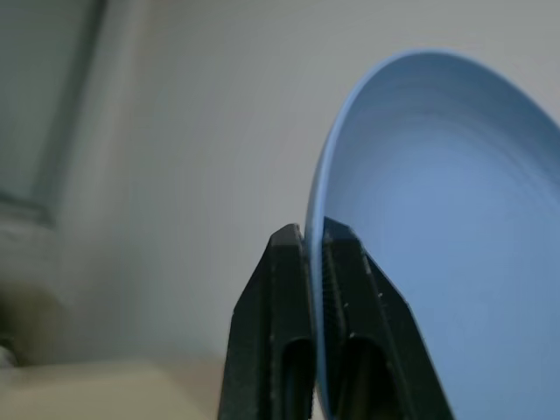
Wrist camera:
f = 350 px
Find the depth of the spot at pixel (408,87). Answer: 13.4 cm
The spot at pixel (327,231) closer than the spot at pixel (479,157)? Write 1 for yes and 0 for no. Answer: 1
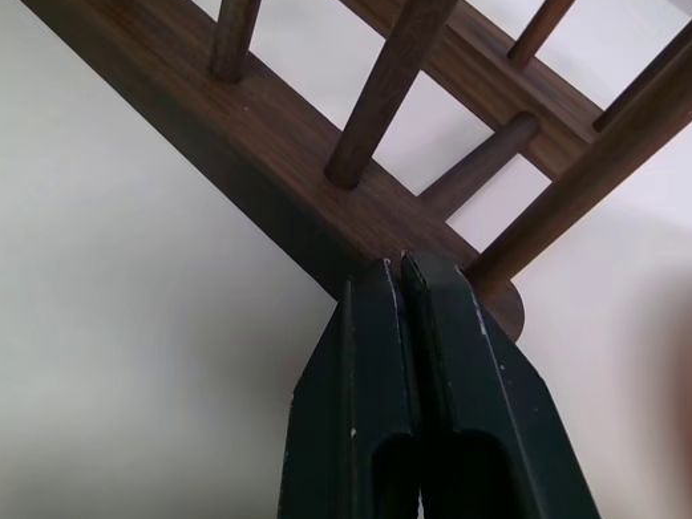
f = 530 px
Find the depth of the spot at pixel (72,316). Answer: 9.8 cm
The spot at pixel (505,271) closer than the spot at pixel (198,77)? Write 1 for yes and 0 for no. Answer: 1
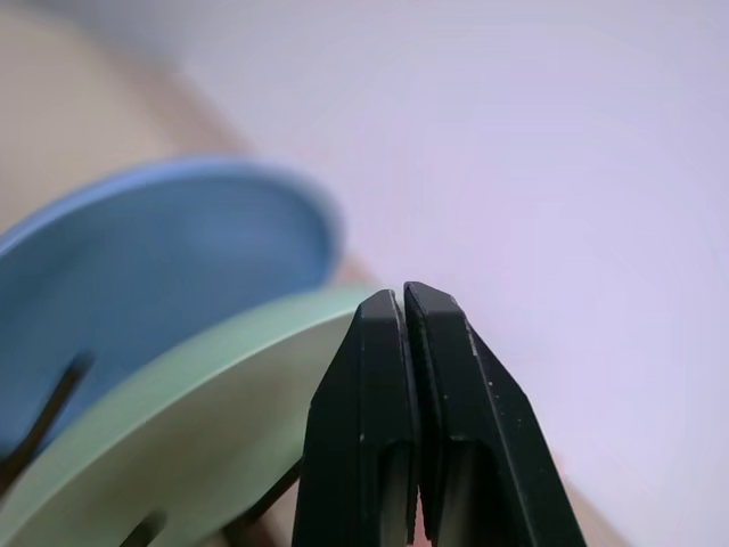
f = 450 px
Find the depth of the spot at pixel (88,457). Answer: 10.0 cm
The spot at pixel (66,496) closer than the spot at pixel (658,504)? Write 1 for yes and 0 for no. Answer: 1
